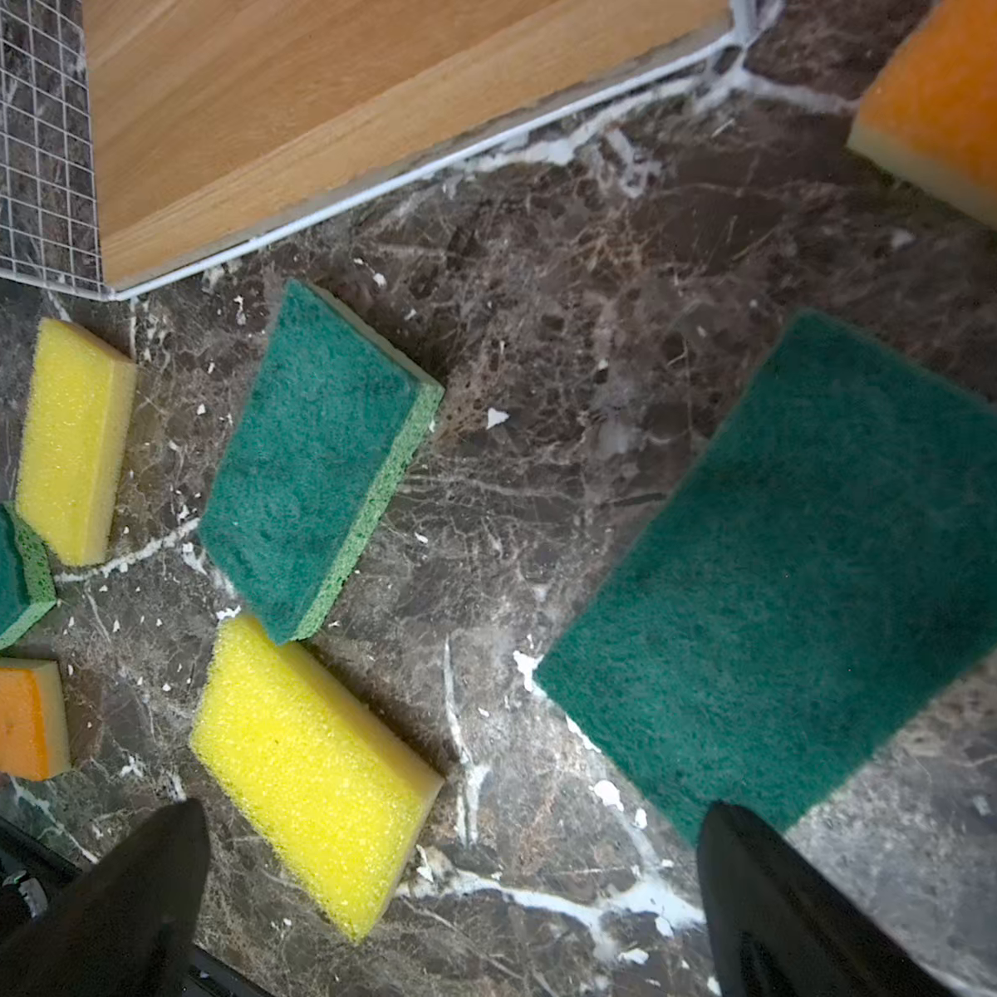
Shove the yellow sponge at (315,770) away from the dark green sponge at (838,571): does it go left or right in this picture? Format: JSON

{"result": "left"}

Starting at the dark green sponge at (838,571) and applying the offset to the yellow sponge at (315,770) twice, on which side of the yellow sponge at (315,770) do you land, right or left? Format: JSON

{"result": "left"}

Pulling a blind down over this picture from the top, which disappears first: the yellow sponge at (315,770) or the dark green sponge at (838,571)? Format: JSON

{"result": "the dark green sponge"}

